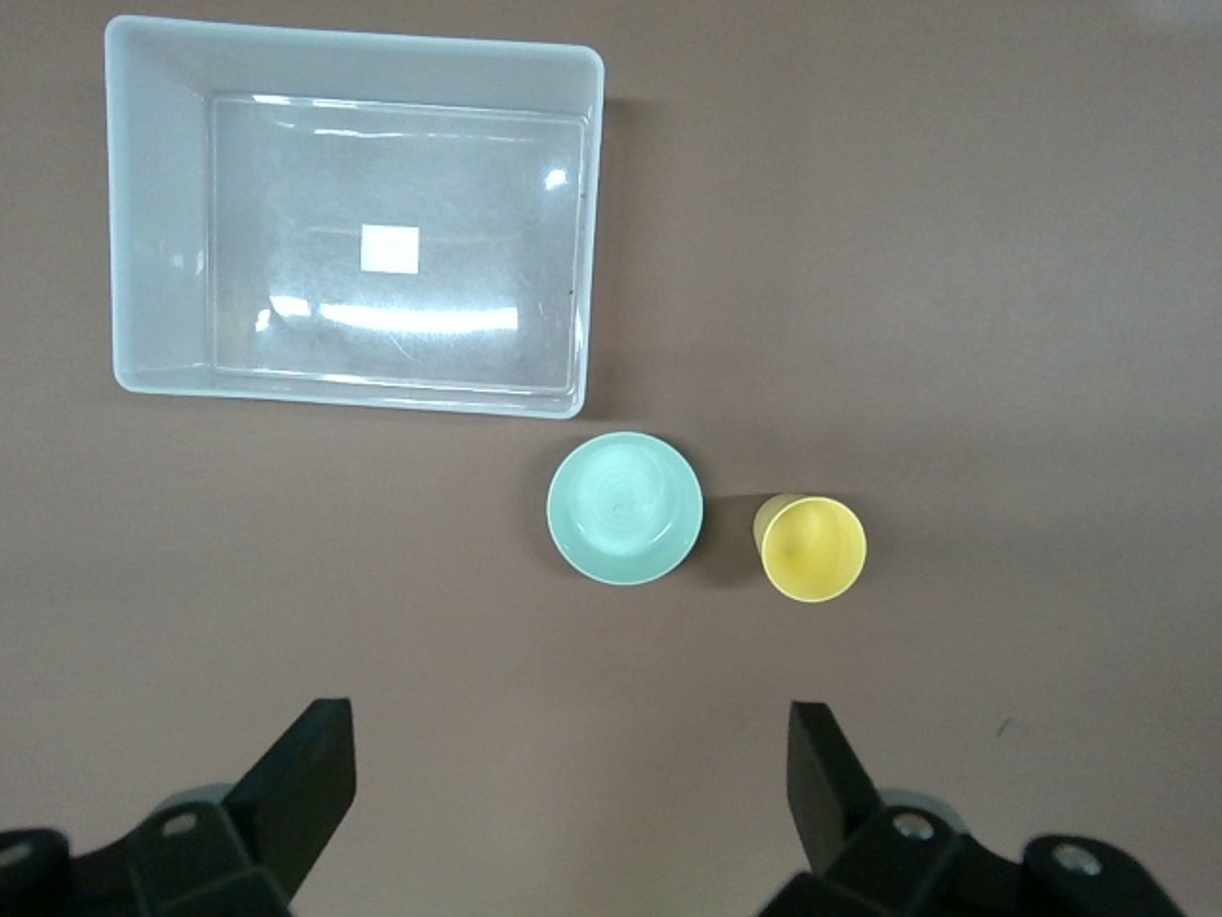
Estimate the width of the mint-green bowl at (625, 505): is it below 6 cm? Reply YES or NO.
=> NO.
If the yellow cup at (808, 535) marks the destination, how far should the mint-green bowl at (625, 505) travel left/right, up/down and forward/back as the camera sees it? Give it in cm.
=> right 14.8, then down 2.4, then back 1.7
